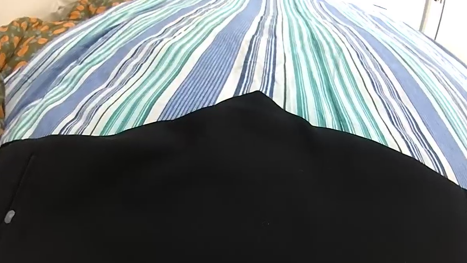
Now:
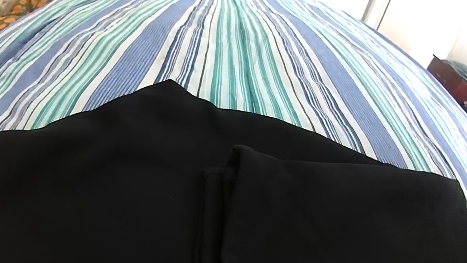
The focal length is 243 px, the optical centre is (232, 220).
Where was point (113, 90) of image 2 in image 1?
[191, 98]
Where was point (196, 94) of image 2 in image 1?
[283, 107]
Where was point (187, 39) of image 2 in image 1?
[262, 49]
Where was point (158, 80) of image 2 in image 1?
[239, 90]
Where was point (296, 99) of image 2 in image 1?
[380, 118]
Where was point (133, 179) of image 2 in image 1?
[223, 198]
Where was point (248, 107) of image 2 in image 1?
[337, 126]
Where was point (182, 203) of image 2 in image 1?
[278, 230]
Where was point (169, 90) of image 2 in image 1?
[259, 102]
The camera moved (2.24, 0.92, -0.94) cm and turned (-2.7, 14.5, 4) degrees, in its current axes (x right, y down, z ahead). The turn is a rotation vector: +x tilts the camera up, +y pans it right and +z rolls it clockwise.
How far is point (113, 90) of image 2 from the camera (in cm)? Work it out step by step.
Same point in image 1: (191, 98)
Lens distortion: too large to triangulate
Depth by eye ≈ 21.3 cm
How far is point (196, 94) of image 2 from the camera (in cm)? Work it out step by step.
Same point in image 1: (283, 107)
Lens distortion: too large to triangulate
Depth by eye ≈ 22.4 cm
